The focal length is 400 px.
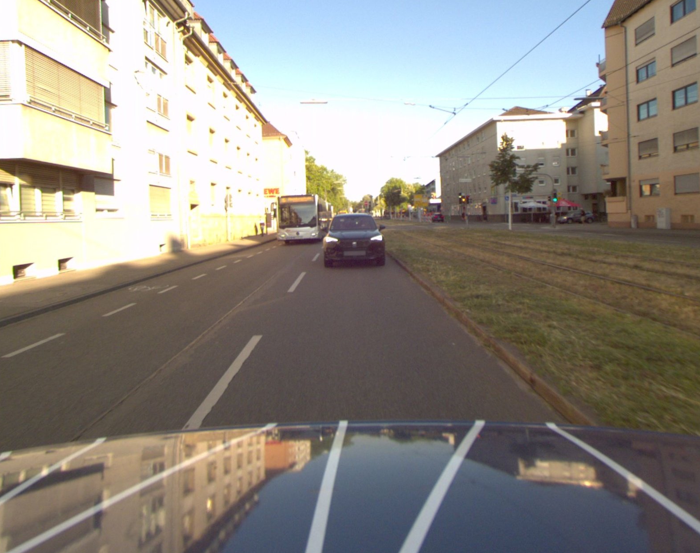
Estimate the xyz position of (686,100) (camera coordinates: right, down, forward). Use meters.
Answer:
(21.02, -11.01, 24.25)

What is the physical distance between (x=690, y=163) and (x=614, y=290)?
76.6ft

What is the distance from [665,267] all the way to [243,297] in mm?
11336

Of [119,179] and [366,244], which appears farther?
[119,179]

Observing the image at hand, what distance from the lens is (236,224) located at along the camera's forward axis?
29.5 m

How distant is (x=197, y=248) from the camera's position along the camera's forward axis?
70.9 feet

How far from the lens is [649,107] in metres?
27.3

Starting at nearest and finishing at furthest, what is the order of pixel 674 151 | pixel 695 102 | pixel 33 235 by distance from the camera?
1. pixel 33 235
2. pixel 695 102
3. pixel 674 151

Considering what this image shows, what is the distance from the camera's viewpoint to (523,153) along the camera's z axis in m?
55.9

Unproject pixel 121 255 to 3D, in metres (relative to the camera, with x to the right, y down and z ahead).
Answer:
(-8.31, -0.81, 14.51)

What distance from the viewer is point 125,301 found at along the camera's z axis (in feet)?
28.5

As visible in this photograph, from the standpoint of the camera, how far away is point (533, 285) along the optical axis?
9.49 meters

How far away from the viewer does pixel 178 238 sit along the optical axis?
19303mm

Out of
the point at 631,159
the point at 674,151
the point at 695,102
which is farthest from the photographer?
the point at 631,159

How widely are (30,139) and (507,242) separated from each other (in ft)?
68.2

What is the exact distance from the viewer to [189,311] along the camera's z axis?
7555 millimetres

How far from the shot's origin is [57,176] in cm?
1126

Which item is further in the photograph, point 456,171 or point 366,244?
point 456,171

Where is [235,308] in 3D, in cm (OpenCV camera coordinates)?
(-214, 56, 764)

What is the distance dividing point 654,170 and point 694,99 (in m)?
5.11

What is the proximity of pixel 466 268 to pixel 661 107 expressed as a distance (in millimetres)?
24746

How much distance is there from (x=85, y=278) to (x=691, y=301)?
14.4m

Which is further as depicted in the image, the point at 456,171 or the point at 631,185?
the point at 456,171
